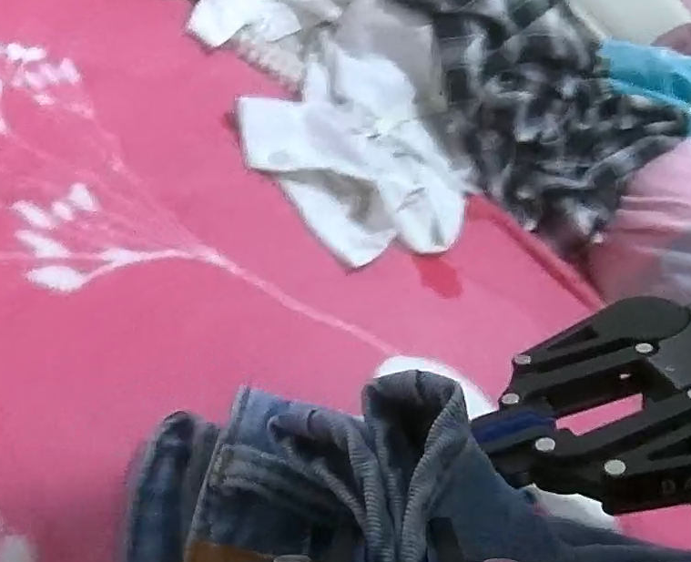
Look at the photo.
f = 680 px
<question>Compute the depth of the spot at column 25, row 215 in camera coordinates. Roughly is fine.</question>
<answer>Approx. 25 centimeters</answer>
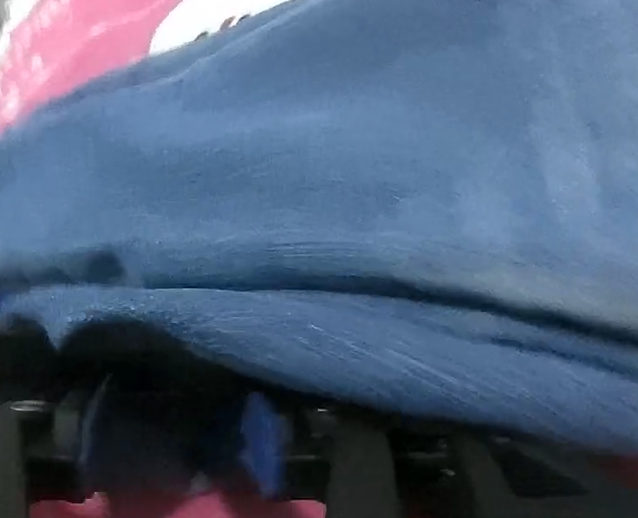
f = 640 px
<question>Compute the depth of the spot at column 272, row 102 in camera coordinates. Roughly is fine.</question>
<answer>Approx. 23 centimeters</answer>
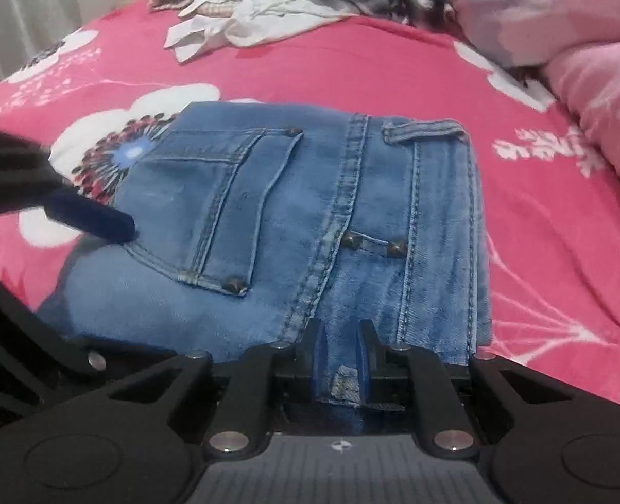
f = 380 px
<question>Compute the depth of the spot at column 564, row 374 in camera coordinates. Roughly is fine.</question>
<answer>Approx. 17 centimeters</answer>
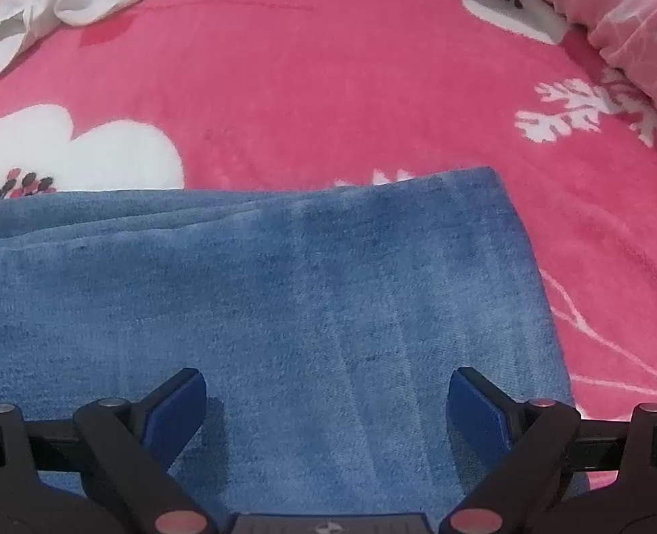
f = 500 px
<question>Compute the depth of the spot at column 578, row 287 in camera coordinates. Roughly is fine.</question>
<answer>Approx. 20 centimeters</answer>
